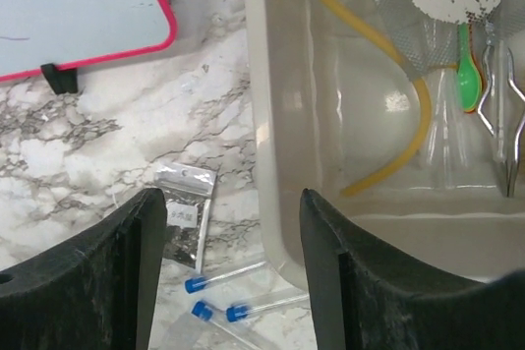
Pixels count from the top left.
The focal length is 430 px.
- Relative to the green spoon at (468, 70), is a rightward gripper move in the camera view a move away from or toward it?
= toward
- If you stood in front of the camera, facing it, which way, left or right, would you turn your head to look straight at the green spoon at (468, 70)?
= left
